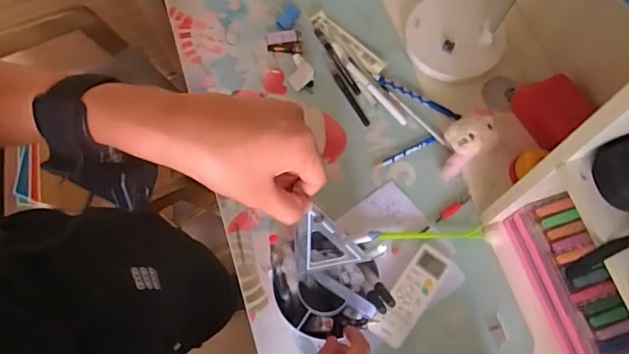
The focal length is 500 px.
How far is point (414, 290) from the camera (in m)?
0.608
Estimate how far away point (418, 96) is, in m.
0.712
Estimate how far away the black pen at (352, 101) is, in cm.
71.9
